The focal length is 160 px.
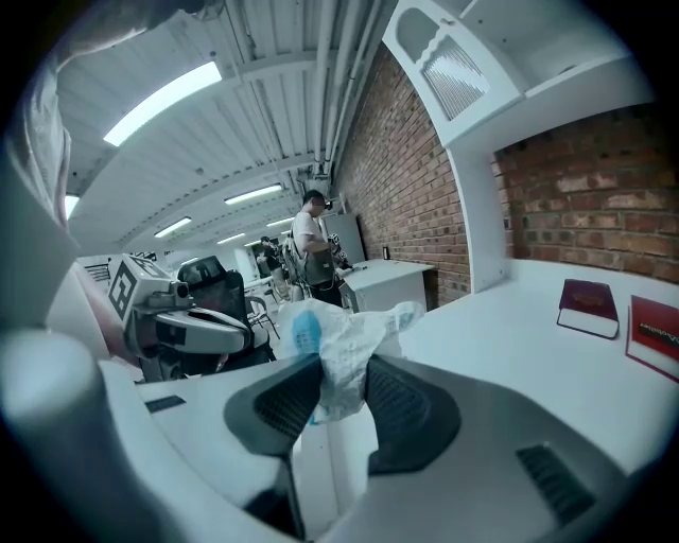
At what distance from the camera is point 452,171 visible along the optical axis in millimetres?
676

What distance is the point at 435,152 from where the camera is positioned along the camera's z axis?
72.9 cm

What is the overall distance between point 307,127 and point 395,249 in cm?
224.1

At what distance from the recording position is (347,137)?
186.9cm

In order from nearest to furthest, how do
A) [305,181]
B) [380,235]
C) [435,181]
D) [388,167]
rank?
[435,181] < [388,167] < [380,235] < [305,181]

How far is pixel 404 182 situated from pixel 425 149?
342 millimetres

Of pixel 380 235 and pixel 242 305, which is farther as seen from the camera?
pixel 380 235

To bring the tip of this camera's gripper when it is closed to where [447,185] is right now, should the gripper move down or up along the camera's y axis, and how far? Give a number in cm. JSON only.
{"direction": "up", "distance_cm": 54.9}

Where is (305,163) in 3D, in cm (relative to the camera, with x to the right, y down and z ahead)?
(-64.2, -200.8, 260.7)

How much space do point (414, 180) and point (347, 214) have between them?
57.70 inches

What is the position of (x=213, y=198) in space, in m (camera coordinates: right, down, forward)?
(-2.708, -1.582, 2.756)

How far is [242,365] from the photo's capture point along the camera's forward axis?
2.762 ft

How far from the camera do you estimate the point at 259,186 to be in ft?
10.004

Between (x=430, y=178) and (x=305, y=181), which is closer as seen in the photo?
(x=430, y=178)

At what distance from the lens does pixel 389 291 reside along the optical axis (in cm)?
102.8

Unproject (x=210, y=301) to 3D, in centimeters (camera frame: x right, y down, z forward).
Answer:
(-85.2, 19.4, 88.5)

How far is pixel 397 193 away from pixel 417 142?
0.474 metres

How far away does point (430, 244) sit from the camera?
105.2 centimetres

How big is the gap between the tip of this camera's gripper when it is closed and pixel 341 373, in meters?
0.019

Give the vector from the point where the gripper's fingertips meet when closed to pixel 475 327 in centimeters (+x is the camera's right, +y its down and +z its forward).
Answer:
(34.3, 8.3, 20.9)

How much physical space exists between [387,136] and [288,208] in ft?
10.816

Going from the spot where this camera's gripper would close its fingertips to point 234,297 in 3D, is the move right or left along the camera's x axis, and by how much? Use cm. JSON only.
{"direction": "left", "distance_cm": 69.1}

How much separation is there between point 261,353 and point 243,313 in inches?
11.66

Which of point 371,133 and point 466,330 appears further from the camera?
point 371,133

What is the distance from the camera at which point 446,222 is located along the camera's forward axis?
0.848 m

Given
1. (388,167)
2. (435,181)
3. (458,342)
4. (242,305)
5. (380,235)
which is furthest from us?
(380,235)

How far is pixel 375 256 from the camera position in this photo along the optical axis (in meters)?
2.205
